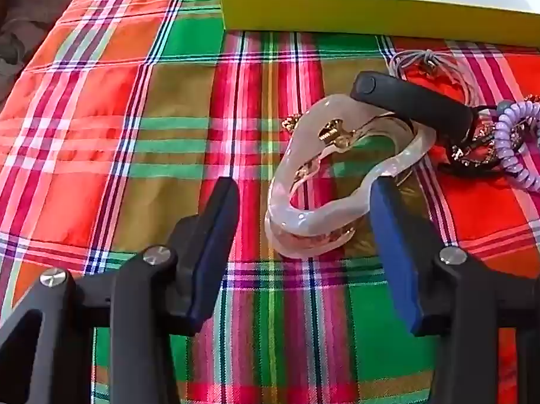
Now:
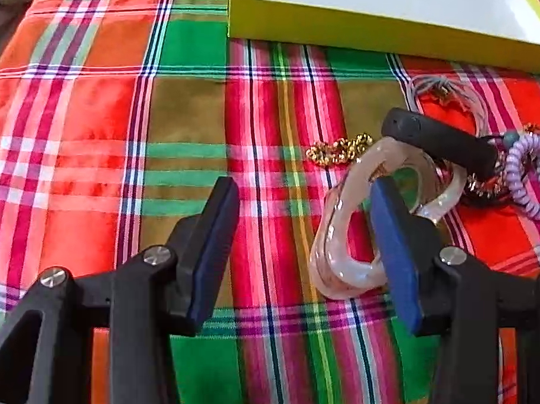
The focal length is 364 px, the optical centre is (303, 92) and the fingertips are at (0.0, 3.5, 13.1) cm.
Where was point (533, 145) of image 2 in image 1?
[528, 113]
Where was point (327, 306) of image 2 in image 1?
[283, 266]
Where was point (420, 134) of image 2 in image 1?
[377, 92]
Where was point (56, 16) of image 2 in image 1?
[80, 23]
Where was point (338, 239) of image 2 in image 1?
[298, 197]
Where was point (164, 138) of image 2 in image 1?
[156, 114]
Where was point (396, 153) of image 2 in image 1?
[355, 112]
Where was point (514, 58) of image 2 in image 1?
[515, 32]
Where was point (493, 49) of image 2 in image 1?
[488, 24]
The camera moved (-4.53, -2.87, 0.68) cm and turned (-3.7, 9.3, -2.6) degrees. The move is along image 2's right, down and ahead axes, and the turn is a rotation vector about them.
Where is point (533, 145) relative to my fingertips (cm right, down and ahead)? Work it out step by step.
In image 1: (528, 113)
Lens distortion: too large to triangulate
Depth: about 19.1 cm
Right of the camera: about 14.2 cm
Down from the camera: about 3.3 cm
Offset = (right, down, depth) - fingertips = (14.2, 3.3, 19.1) - (0.0, 3.5, 13.1) = (14.2, -0.2, 6.0) cm
If I closed now, would that point be between the fingertips? no
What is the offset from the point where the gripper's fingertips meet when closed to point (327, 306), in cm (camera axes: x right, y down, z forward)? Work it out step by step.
In image 1: (283, 266)
Lens distortion: significant, but it mostly cancels in the depth
With the camera's turn undone = (283, 266) rotated by (3.7, -9.3, 2.6) degrees = (217, 239)
Disparity in x = 217 - 327 = -110 px
Pixels from centre = 217 - 303 = -86 px
Depth = (focal length * move right - pixels from centre * move ahead) / disparity = (364 * (-4.53) - (-86) * 0.68) / (-110) = (-1648.92 - (-58.48)) / (-110) = -1590.44 / (-110) = 14.5 cm
Right of the camera: about 1.1 cm
Down from the camera: about 9.8 cm
Offset = (right, down, depth) - fingertips = (1.1, 9.8, 14.5) - (0.0, 3.5, 13.1) = (1.1, 6.3, 1.4) cm
If I closed now, would that point be between the fingertips? no
